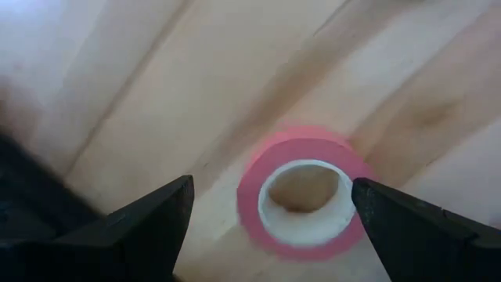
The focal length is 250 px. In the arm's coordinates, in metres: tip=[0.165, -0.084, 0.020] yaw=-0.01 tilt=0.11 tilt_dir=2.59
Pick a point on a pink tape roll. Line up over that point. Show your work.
Pink tape roll: pixel (301, 197)
Where the gripper would land: (276, 182)
Gap right in the picture: about 0.014 m
Gap up in the picture: about -0.021 m
Picture right, in the arm's axes = (cos(yaw), sin(yaw)) = (cos(-0.01), sin(-0.01)) = (1.000, -0.010)
Picture up, in the arm's axes = (-sin(yaw), cos(yaw)) = (0.010, 1.000)
Move = gap right * picture right + gap up * picture up = 0.014 * (1.000, -0.010) + (-0.021) * (0.010, 1.000) = (0.014, -0.021) m
Goal = tip + move = (0.165, -0.084) + (0.014, -0.021) = (0.179, -0.105) m
Length of the move = sqrt(0.014^2 + (-0.021)^2) = 0.025 m
Lined up before the move (within 0.02 m)? 0.025 >= 0.02, so no
